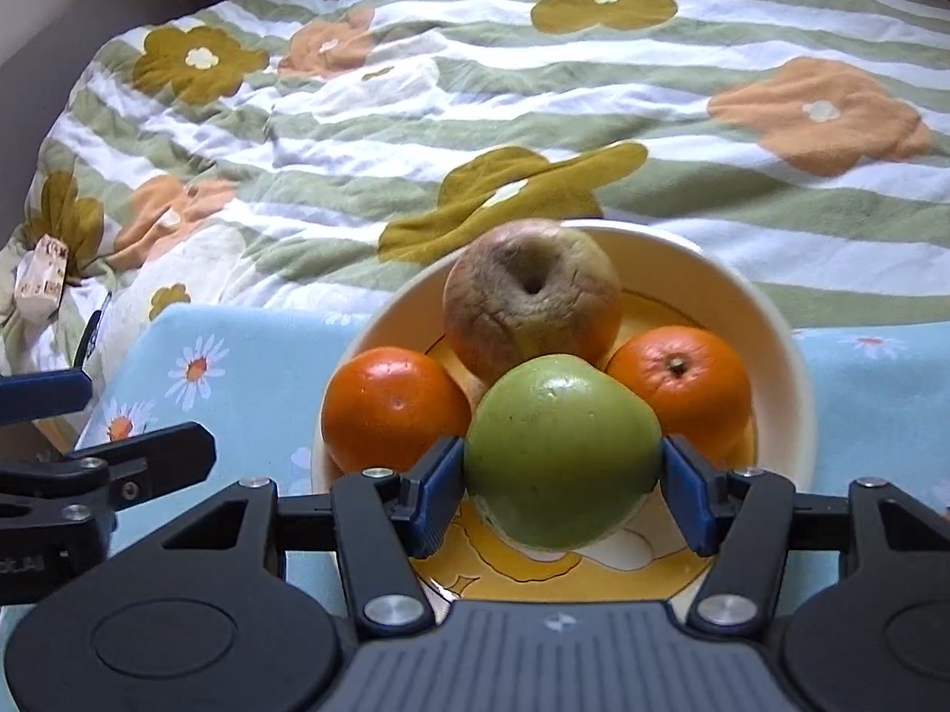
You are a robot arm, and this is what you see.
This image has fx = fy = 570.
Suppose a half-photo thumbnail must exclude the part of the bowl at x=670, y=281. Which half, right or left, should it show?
left
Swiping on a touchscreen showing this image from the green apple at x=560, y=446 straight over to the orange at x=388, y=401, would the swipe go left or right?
left
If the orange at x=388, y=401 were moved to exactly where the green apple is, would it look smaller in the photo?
no
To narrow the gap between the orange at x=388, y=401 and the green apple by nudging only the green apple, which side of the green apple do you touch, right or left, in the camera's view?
right
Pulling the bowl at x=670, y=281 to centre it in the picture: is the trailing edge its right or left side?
right
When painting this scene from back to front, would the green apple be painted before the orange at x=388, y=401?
no
